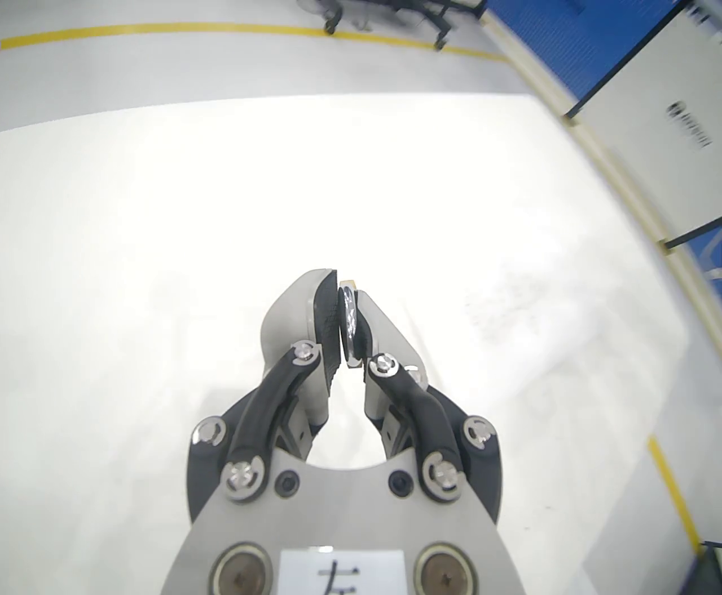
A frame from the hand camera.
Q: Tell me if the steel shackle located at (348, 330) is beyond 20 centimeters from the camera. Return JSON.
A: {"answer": false}
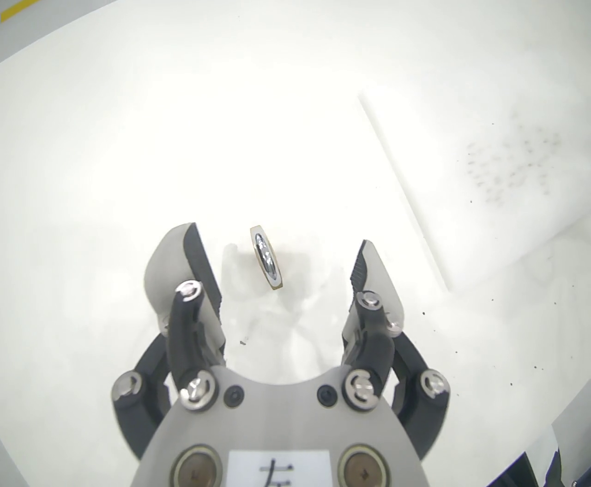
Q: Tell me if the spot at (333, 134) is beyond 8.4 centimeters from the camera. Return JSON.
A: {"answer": true}
